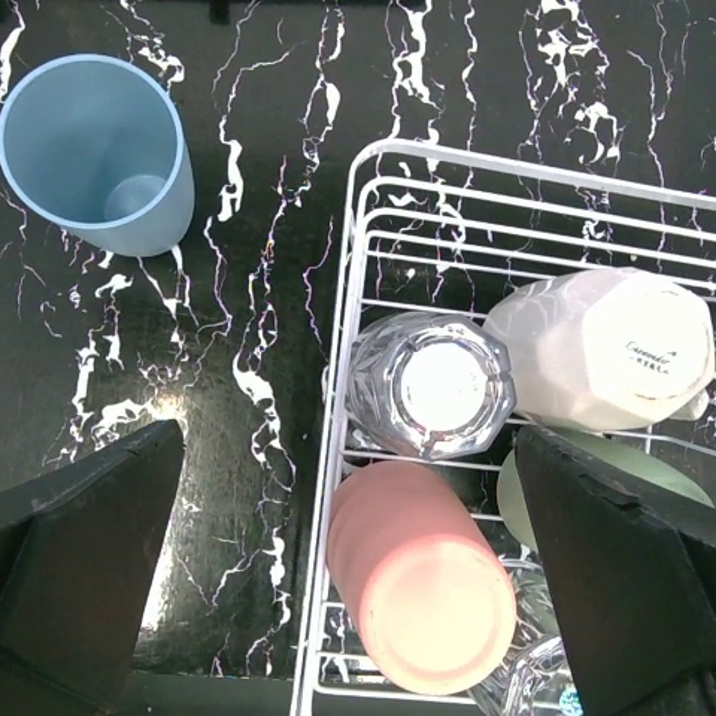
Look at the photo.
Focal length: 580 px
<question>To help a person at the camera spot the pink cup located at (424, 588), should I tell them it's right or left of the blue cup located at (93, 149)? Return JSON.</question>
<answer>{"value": "right"}</answer>
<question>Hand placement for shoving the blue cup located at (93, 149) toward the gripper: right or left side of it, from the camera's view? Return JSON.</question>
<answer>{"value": "left"}</answer>
